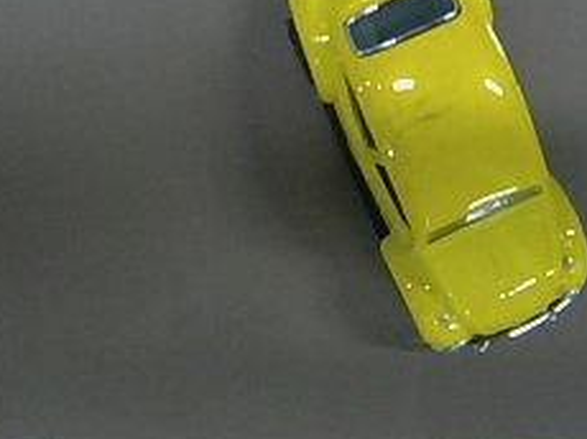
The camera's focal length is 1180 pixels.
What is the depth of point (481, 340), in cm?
30.1
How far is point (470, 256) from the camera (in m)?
0.278
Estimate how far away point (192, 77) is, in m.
0.297
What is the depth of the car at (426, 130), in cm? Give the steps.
Actual span ≈ 4.2 cm
Edges: (353, 162), (520, 91)
Span in the image = √((520 − 353)² + (162 − 91)²) = 181 px
Distance = focal length × actual span / span in the image = 1180 × 4.2 / 181 = 27.4 cm
